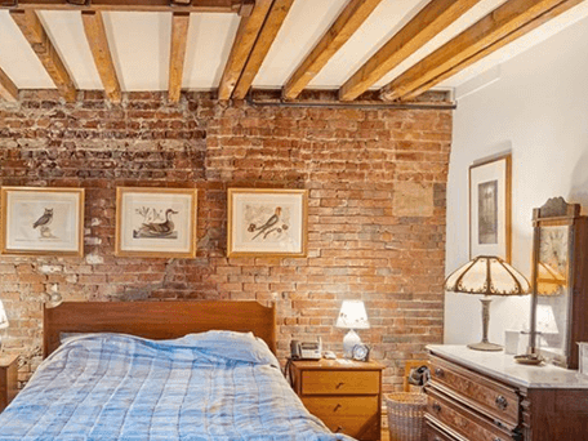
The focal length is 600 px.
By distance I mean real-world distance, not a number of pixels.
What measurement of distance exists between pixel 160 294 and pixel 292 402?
1608 mm

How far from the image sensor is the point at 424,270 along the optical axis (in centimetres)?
491

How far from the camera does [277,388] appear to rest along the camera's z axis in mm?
3517

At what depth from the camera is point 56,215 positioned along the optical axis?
428cm

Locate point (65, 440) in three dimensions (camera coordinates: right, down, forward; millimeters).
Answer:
(-1007, 973, 2448)

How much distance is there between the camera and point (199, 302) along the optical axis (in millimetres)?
4421

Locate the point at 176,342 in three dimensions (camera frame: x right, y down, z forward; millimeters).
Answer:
(-846, 873, 4153)

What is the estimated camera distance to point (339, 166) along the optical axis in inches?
189

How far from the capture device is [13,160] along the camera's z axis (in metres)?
4.30

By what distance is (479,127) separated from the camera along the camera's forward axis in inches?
181

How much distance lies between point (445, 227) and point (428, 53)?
1.50 meters

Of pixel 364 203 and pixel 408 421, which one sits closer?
pixel 408 421

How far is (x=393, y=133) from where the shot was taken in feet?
16.1

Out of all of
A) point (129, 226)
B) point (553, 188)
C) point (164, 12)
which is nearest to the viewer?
point (164, 12)

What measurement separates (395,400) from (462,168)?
1.79 metres

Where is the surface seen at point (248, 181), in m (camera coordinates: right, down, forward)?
(-0.37, -0.30, 4.66)

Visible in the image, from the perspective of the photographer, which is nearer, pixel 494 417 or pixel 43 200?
pixel 494 417

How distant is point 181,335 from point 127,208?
3.44 ft

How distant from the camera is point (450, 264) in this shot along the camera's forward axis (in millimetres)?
4872

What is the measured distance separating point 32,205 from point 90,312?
0.92 m

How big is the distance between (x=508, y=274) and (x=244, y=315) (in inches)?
70.6

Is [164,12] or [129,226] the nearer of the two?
[164,12]

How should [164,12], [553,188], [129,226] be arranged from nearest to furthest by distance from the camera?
[164,12] < [553,188] < [129,226]
